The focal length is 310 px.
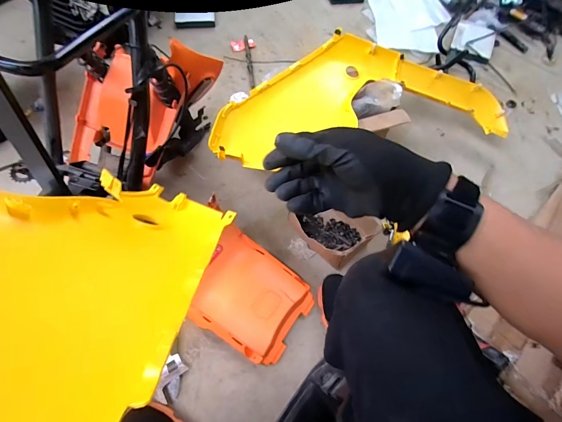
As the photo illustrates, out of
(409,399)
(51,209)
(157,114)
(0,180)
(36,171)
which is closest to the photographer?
(409,399)

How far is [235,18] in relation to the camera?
1.302 meters

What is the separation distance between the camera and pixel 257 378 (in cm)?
66.9

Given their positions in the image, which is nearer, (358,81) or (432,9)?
(358,81)

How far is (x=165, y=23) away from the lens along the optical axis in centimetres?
123.4

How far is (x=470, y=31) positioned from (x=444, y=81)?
583 millimetres

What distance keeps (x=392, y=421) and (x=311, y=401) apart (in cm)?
38.7

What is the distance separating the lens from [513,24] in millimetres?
1384

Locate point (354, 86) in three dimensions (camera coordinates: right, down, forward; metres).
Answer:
(0.198, -0.333, 0.826)

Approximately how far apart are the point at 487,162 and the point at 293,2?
3.476 feet

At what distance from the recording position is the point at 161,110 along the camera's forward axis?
765mm

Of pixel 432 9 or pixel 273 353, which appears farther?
pixel 432 9

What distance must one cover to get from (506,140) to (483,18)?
25.11 inches

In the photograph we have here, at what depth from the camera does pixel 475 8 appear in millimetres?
1373

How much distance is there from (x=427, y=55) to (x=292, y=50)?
0.537 metres

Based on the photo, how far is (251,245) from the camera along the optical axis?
0.796 meters

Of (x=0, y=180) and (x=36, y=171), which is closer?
(x=36, y=171)

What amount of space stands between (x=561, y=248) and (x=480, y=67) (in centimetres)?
131.5

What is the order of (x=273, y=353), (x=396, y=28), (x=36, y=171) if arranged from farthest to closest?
(x=396, y=28) → (x=273, y=353) → (x=36, y=171)

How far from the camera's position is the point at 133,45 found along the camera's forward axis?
570 mm

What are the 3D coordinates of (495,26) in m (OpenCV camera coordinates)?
(0.934, -0.800, 1.344)

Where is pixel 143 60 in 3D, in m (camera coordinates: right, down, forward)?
(-0.262, -0.286, 0.589)

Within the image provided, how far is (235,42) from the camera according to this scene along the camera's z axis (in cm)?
121.7
